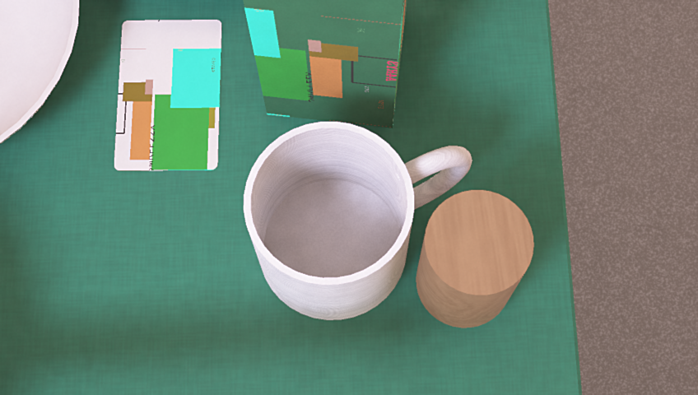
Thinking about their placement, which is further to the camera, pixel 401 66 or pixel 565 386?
pixel 401 66

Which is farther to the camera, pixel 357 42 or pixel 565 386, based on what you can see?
pixel 565 386

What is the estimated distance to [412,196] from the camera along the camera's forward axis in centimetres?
50.3

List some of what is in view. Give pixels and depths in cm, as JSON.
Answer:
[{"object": "cylinder", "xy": [472, 257], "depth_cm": 49.8}, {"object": "card", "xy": [169, 95], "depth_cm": 60.3}]

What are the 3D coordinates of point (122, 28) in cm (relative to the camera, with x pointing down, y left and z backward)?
(-9.2, 12.3, -61.5)

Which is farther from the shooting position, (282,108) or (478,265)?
(282,108)

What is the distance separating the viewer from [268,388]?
55.8 cm

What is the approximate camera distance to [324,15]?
1.571 feet

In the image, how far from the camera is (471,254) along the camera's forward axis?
498 millimetres

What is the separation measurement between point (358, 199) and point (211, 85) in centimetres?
10.1

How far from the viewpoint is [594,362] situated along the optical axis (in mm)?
1415

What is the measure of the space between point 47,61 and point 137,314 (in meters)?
0.142

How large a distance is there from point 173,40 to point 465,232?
8.26 inches

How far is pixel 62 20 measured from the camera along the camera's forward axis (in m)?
0.591

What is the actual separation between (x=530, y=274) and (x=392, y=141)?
10.0 centimetres

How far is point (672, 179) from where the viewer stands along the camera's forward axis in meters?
1.485

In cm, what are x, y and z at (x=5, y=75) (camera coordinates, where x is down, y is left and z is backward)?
(-6.5, 18.3, -60.4)

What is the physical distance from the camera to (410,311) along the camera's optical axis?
0.569 meters
